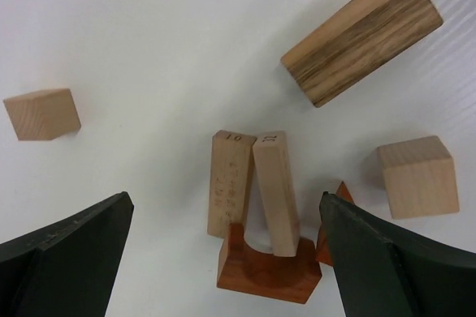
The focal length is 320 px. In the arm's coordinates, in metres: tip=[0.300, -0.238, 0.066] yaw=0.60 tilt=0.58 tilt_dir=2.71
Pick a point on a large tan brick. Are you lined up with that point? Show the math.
Large tan brick: at (361, 34)
Going straight down, the gripper lands at: (251, 163)
Error right in the image ≈ 0.052 m
Error up in the image ≈ 0.072 m
Image right, in the arm's axes = (cos(yaw), sin(yaw)) = (cos(0.60), sin(0.60)) = (0.825, 0.565)
Image up, in the arm's axes = (-sin(yaw), cos(yaw)) = (-0.565, 0.825)
Move = error right × image right + error up × image up = 0.052 × (0.825, 0.565) + 0.072 × (-0.565, 0.825) = (0.002, 0.089) m
New position = tip + move = (0.300, -0.238) + (0.002, 0.089) = (0.302, -0.149) m
Length of the move = √(0.002² + 0.089²) = 0.089 m
Lined up (within 0.02 m)? 0.089 ≥ 0.02, so no
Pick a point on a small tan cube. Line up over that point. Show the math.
Small tan cube: at (42, 114)
Going straight down, the gripper lands at: (251, 163)
Error right in the image ≈ -0.137 m
Error up in the image ≈ 0.025 m
Image right, in the arm's axes = (cos(yaw), sin(yaw)) = (cos(0.60), sin(0.60)) = (0.825, 0.565)
Image up, in the arm's axes = (-sin(yaw), cos(yaw)) = (-0.565, 0.825)
Move = error right × image right + error up × image up = -0.137 × (0.825, 0.565) + 0.025 × (-0.565, 0.825) = (-0.127, -0.057) m
New position = tip + move = (0.300, -0.238) + (-0.127, -0.057) = (0.173, -0.295) m
Length of the move = √((-0.127)² + (-0.057)²) = 0.139 m
Lined up already (within 0.02 m)? 0.139 ≥ 0.02, so no
